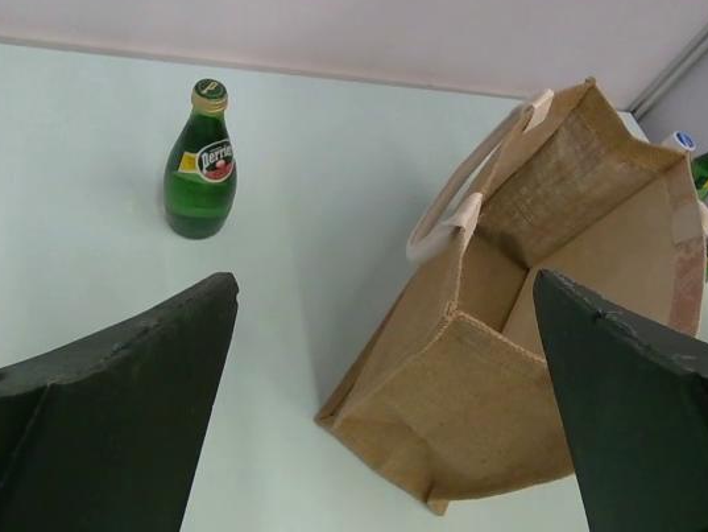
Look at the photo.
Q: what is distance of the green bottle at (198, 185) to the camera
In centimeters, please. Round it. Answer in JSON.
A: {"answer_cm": 46}
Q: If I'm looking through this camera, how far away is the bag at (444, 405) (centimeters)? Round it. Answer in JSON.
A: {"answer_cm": 36}
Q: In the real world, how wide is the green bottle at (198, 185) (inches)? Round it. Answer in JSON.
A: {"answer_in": 2}
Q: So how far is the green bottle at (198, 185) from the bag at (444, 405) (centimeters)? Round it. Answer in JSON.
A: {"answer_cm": 28}
